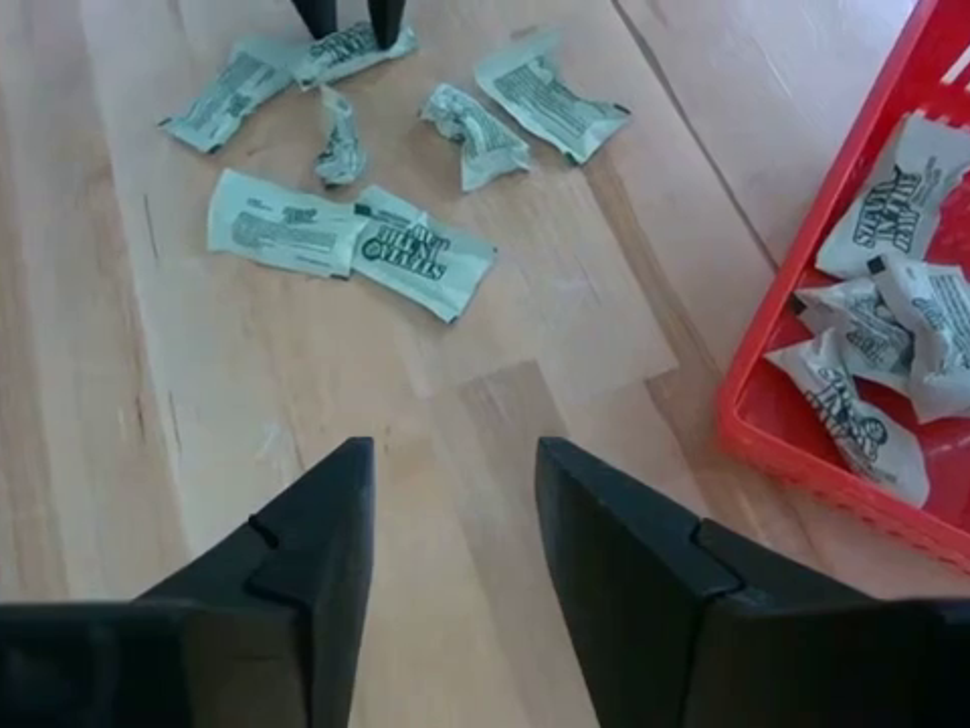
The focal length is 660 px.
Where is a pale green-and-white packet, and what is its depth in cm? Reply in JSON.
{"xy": [494, 148], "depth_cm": 24.8}
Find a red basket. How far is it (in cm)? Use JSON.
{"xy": [968, 73], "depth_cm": 19.8}
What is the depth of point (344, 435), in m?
0.227
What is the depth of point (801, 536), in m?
0.198
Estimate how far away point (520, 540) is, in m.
0.208
